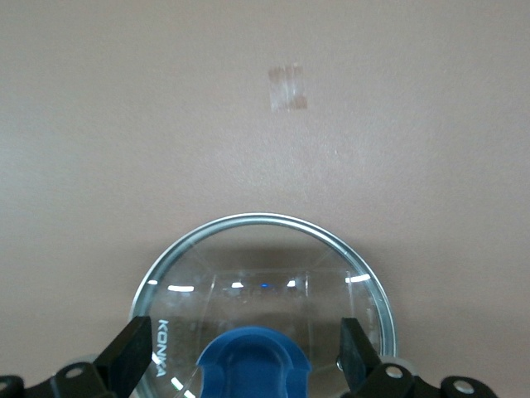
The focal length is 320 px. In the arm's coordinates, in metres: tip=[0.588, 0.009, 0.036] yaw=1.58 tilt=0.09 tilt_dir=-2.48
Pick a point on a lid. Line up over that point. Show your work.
Lid: at (273, 271)
Going straight down, the gripper lands at: (247, 324)
Gap right in the image ≈ 0.012 m
Gap up in the image ≈ 0.017 m
Image right, in the arm's axes = (cos(yaw), sin(yaw)) = (cos(1.58), sin(1.58)) = (-0.009, 1.000)
Image up, in the arm's axes = (-sin(yaw), cos(yaw)) = (-1.000, -0.009)
Move = gap right × image right + gap up × image up = 0.012 × (-0.009, 1.000) + 0.017 × (-1.000, -0.009) = (-0.017, 0.012) m
New position = tip + move = (0.588, 0.009) + (-0.017, 0.012) = (0.571, 0.021) m
Distance to move = √((-0.017)² + 0.012²) = 0.021 m
Lined up already (within 0.02 m)? 0.021 ≥ 0.02, so no
